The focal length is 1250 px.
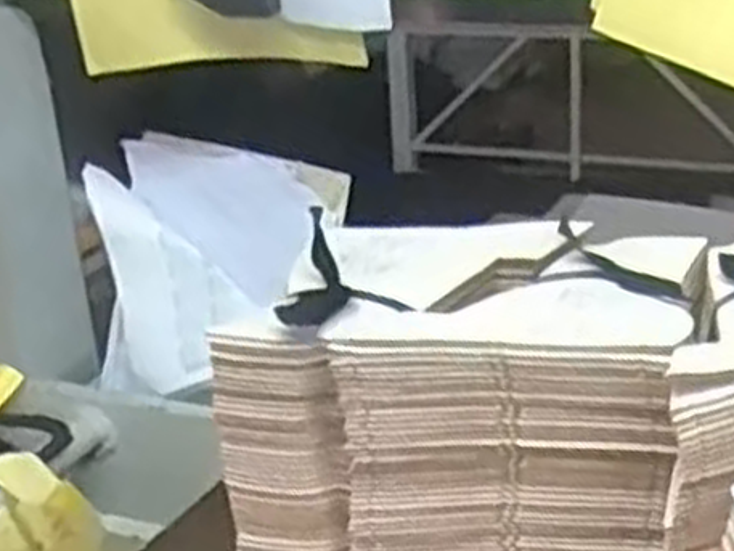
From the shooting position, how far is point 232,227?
0.96 m

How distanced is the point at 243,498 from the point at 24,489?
8.70 inches

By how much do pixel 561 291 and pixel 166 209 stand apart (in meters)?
0.52

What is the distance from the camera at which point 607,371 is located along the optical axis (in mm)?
492

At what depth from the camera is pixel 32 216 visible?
3.380 ft

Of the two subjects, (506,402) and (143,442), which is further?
(143,442)

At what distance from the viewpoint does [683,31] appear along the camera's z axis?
29.27 inches

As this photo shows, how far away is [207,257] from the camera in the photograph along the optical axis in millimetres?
973

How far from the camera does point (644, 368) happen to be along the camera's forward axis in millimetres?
487

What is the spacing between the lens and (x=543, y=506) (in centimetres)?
52.2

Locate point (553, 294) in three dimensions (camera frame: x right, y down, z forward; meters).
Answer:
(0.082, 0.009, 0.549)

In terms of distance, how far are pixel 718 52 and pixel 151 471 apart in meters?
0.49

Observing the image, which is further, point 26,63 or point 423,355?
point 26,63

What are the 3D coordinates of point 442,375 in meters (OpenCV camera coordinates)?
(0.030, 0.040, 0.504)

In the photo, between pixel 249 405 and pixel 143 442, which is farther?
pixel 143 442

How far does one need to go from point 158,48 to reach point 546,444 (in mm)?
524

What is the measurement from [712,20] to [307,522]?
39.3cm

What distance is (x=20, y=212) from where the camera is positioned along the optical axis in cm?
101.6

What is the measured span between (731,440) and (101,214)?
0.69m

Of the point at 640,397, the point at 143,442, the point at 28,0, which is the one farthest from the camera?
the point at 28,0

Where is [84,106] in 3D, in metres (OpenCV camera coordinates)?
(-0.232, -0.138, 1.025)

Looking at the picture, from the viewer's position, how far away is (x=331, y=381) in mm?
522

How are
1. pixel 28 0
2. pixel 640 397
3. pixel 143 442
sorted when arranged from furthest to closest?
pixel 28 0 > pixel 143 442 > pixel 640 397
